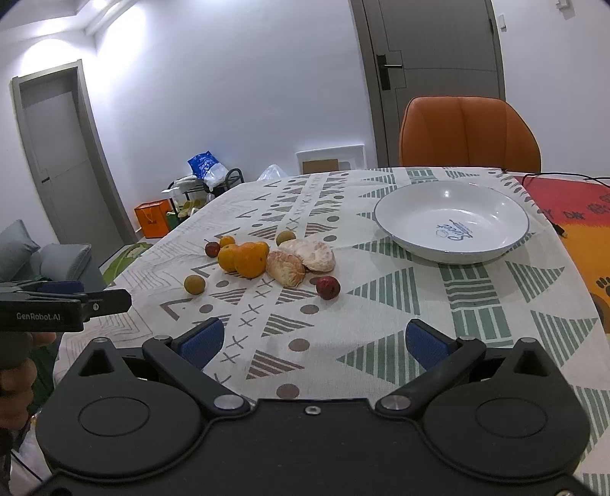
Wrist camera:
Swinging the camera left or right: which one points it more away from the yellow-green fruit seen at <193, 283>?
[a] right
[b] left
[a]

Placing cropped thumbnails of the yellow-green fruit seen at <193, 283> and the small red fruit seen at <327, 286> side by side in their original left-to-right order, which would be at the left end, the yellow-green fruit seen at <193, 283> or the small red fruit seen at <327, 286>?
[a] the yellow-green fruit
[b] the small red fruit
[a]

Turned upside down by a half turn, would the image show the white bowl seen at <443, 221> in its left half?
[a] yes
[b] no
[a]

